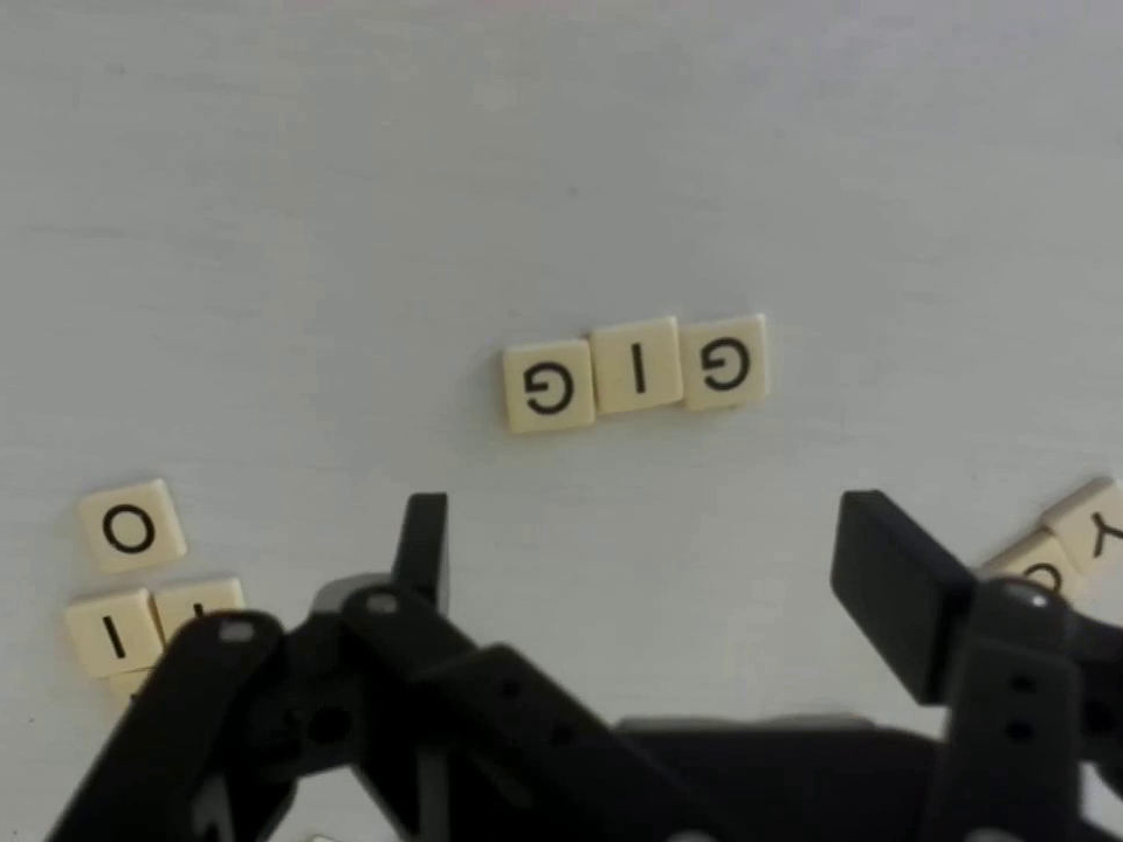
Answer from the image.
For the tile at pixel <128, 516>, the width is 1.9 cm.
